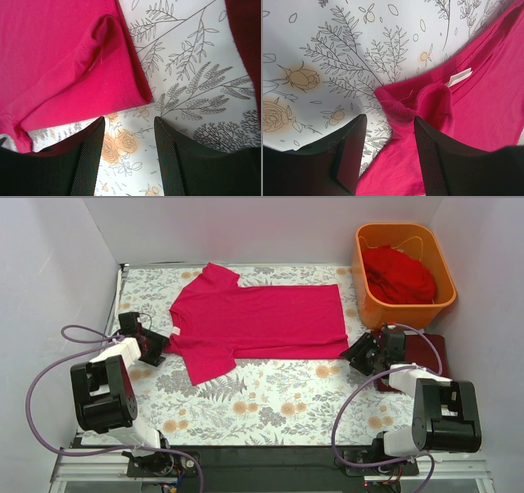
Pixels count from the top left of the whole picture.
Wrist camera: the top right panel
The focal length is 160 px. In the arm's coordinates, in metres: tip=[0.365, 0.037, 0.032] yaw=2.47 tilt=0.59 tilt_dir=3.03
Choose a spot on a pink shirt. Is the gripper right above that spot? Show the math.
Pink shirt: pixel (426, 102)
Spot straight below the gripper: (388, 118)
Offset right in the picture ≈ 0.039 m
Offset up in the picture ≈ 0.008 m
Picture right, in the arm's axes = (cos(yaw), sin(yaw)) = (cos(2.47), sin(2.47)) = (-0.783, 0.622)
Picture up, in the arm's axes = (-sin(yaw), cos(yaw)) = (-0.622, -0.783)
Move = offset right × picture right + offset up × picture up = 0.039 × (-0.783, 0.622) + 0.008 × (-0.622, -0.783) = (-0.036, 0.018) m
Goal = tip + move = (0.365, 0.037) + (-0.036, 0.018) = (0.329, 0.055) m
Distance to move = √((-0.036)² + 0.018²) = 0.040 m
Lined up (within 0.02 m)? 0.040 ≥ 0.02, so no
